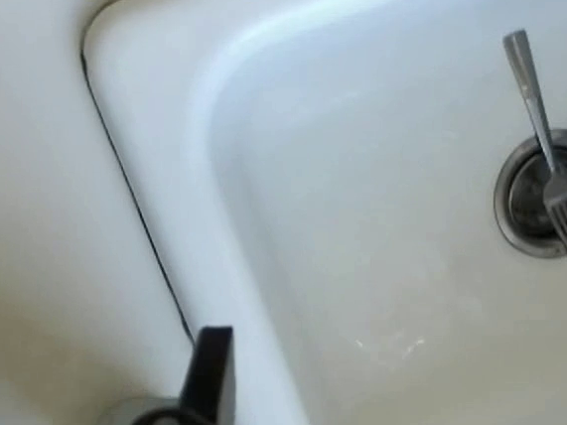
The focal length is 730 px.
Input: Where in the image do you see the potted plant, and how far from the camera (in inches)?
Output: I don't see the potted plant anywhere in the frame.
